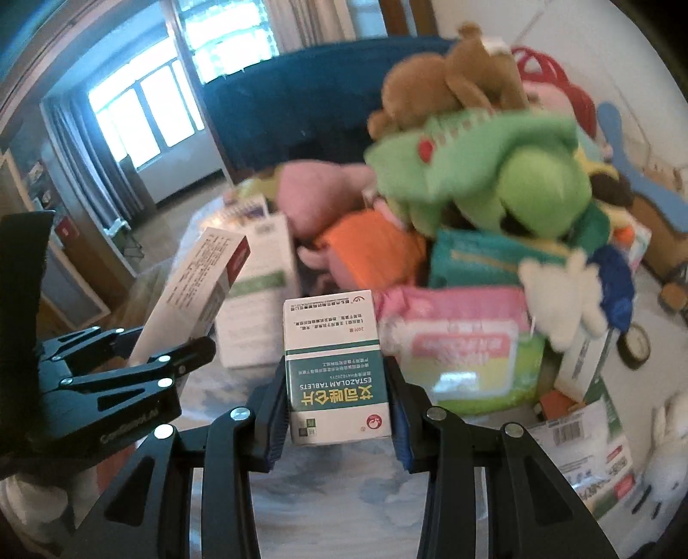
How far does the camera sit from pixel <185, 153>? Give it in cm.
317.6 cm or so.
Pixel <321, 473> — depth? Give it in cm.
18.7 cm from the camera.
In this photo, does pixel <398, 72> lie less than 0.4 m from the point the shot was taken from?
Yes.
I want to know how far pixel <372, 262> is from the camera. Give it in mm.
252 mm, roughly.
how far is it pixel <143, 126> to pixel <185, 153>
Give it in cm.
Looks like 93.1 cm.
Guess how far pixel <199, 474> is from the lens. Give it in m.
Its depth is about 0.195 m.
